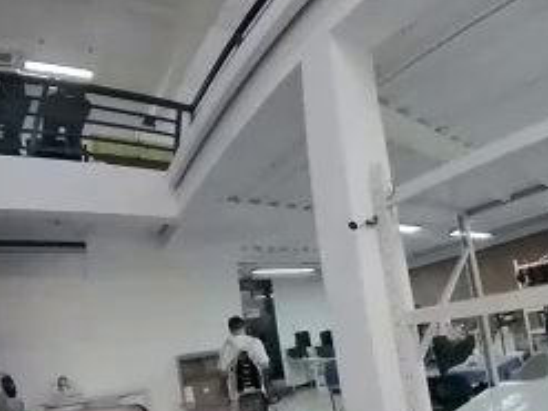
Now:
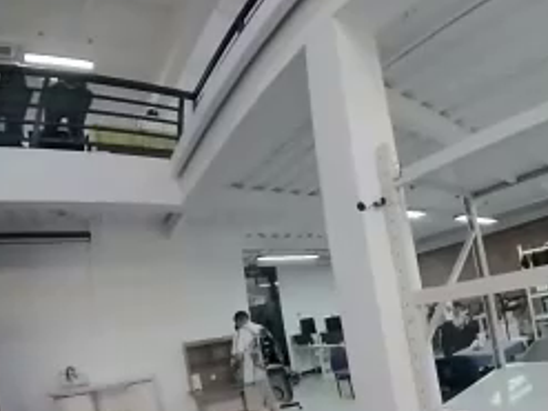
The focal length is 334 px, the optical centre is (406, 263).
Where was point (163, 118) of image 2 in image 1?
[160, 130]
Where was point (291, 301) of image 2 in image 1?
[286, 313]
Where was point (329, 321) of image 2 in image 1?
[323, 334]
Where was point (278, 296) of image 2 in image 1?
[273, 308]
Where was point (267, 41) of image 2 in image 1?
[265, 55]
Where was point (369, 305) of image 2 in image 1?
[360, 325]
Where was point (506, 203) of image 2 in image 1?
[502, 218]
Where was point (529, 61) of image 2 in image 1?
[524, 78]
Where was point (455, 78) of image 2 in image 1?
[451, 95]
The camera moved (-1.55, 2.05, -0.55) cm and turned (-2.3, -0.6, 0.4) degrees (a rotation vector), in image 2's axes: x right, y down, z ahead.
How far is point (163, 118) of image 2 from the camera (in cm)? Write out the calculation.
Match in image 1: (160, 130)
Lens distortion: too large to triangulate
Depth by eye ≈ 302.9 cm
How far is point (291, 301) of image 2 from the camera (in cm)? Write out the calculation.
Match in image 1: (286, 313)
Lens distortion: small
Corrected for the turn = (286, 313) rotated by (2.3, 0.6, -0.4) degrees = (291, 300)
Disparity in y = 300 - 301 = -1 px, too small to triangulate
Depth by eye ≈ 507.9 cm
